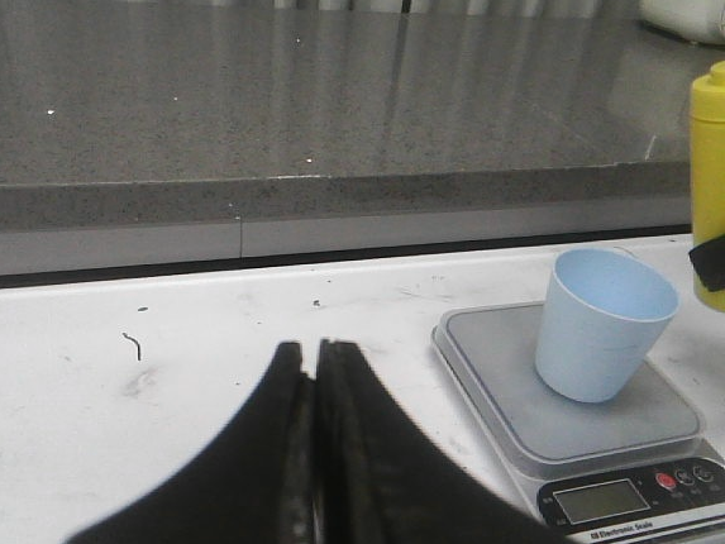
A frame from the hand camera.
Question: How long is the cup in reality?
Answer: 102mm

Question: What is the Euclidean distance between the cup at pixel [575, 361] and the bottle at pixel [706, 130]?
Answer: 158mm

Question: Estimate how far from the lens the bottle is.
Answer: 365mm

